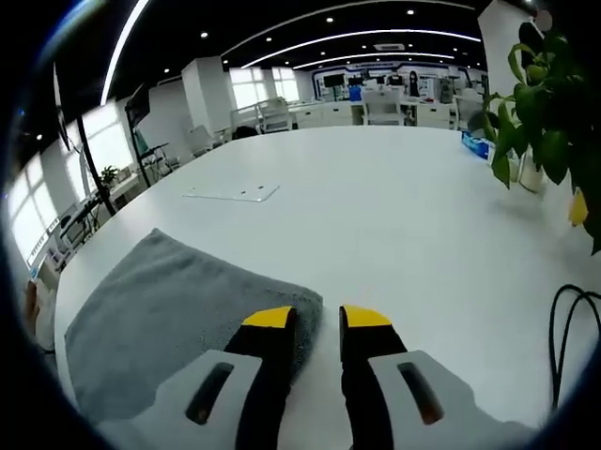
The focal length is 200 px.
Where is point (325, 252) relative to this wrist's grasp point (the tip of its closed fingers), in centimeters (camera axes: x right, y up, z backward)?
(0.3, 2.3, -6.7)

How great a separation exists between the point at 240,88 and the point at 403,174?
20.082 ft

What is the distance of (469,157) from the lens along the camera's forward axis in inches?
13.42

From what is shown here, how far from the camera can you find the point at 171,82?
10.481 feet

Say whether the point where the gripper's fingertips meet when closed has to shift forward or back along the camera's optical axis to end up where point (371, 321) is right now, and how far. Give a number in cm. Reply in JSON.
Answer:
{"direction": "back", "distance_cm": 4.2}

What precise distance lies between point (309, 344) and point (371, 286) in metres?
0.068

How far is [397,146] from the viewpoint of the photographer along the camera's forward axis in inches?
17.11

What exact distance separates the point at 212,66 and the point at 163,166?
3.155 metres

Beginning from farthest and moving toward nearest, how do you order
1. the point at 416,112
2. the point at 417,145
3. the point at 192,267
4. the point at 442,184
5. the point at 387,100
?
the point at 387,100, the point at 416,112, the point at 417,145, the point at 442,184, the point at 192,267

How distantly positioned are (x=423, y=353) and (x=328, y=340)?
8.1 centimetres

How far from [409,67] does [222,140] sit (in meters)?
5.944

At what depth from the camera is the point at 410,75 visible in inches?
165.71

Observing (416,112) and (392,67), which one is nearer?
(416,112)

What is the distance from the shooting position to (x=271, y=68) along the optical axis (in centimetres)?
528.8

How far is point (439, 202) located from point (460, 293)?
5.69 inches

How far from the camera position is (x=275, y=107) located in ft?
8.268

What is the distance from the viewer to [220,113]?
370.1cm

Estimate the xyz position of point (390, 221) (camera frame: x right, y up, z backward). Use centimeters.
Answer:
(9.0, -0.3, -21.5)

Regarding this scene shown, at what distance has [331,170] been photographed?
0.366 metres

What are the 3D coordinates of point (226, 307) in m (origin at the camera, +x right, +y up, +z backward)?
(-0.075, -0.079, -0.155)

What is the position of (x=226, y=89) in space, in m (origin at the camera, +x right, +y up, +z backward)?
(-1.995, 3.096, -3.696)

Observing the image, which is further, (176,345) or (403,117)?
(403,117)

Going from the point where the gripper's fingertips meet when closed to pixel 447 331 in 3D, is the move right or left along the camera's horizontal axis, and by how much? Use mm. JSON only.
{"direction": "right", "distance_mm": 87}

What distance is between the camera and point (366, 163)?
14.49 inches

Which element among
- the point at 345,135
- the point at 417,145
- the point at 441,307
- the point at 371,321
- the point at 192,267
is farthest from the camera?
the point at 345,135

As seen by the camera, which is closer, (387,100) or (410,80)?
(387,100)

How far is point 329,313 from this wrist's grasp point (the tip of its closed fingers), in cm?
2.0
